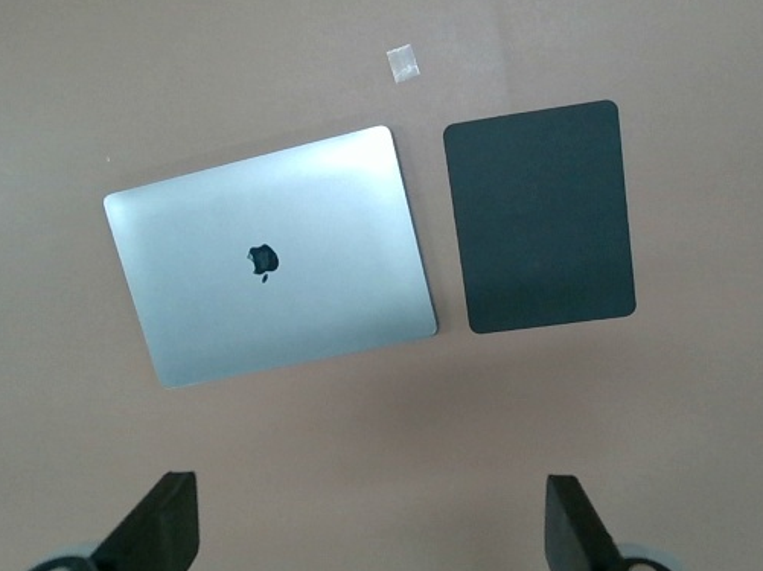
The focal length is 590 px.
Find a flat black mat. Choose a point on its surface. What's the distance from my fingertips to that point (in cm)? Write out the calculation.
Where the fingertips would meet: pixel (372, 488), depth: about 16.4 cm
Flat black mat: pixel (539, 216), depth: about 56.4 cm
Forward = object depth - fingertip depth = 56.4 - 16.4 = 40.0 cm
Right of the fingertips: about 13.4 cm
Down from the fingertips: about -10.9 cm
Straight-line distance = sqrt(forward^2 + right^2 + down^2) = sqrt(40.0^2 + 13.4^2 + (-10.9)^2) = 43.6 cm
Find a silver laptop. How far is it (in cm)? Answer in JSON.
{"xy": [273, 256], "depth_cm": 58.2}
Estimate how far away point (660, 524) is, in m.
0.609
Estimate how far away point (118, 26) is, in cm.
56.8
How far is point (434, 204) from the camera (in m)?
0.571
